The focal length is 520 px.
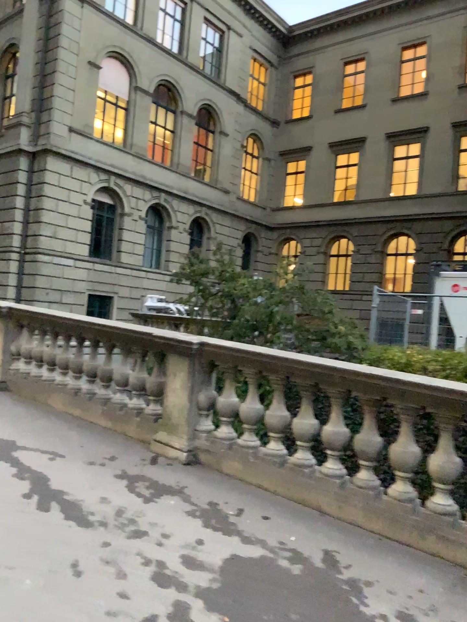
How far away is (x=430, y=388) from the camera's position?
3.20m

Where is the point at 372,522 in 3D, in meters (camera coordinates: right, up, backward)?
(0.91, -1.43, -3.40)

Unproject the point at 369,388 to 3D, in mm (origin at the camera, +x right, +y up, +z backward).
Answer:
(920, -568, -3480)

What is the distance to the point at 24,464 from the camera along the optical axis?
13.1 ft

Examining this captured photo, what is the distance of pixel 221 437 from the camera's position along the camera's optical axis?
426cm

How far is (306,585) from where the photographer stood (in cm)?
272

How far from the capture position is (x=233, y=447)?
4.19 meters

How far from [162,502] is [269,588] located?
1.10 meters

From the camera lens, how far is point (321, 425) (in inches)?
148

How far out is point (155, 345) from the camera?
481cm

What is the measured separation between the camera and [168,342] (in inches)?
182

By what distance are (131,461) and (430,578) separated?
2361 millimetres

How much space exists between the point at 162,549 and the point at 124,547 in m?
0.22

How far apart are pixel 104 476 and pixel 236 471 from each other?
101 cm

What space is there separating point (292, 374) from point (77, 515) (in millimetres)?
1747

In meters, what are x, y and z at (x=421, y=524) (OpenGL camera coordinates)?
(1.17, -1.38, -3.23)

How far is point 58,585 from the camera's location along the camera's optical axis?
250 cm
